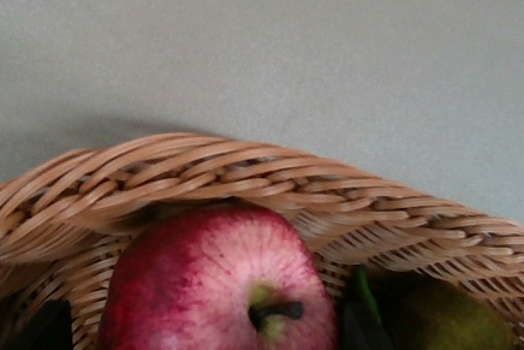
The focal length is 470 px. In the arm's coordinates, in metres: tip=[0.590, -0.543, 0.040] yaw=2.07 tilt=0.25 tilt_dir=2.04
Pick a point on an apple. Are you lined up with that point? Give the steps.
Apple: pixel (215, 336)
Spot straight below the gripper: (207, 329)
Gap right in the image ≈ -0.005 m
Gap up in the image ≈ 0.018 m
Image right, in the arm's axes = (cos(yaw), sin(yaw)) = (cos(2.07), sin(2.07)) = (-0.479, 0.878)
Image up, in the arm's axes = (-sin(yaw), cos(yaw)) = (-0.878, -0.479)
Move = gap right × image right + gap up × image up = -0.005 × (-0.479, 0.878) + 0.018 × (-0.878, -0.479) = (-0.013, -0.013) m
Goal = tip + move = (0.590, -0.543) + (-0.013, -0.013) = (0.577, -0.556) m
Distance to move = √((-0.013)² + (-0.013)²) = 0.018 m
Lined up (within 0.02 m)? 0.018 < 0.02, so yes
